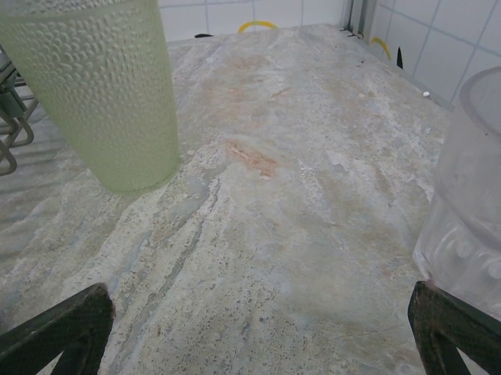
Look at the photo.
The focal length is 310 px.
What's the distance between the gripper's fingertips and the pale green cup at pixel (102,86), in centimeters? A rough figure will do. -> Close to 12 cm.
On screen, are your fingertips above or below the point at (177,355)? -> In the photo, the fingertips are above the point at (177,355).
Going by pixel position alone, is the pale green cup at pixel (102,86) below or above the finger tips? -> In the camera image, the pale green cup at pixel (102,86) is above the finger tips.
